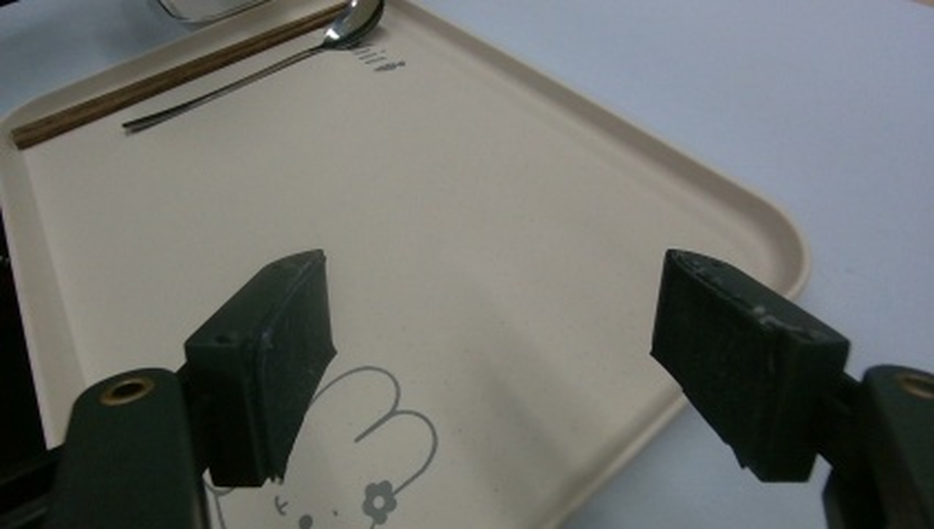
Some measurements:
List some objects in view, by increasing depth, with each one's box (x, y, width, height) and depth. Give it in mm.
beige tray: [0, 0, 808, 529], 211 mm
brown wooden chopsticks: [11, 2, 335, 148], 290 mm

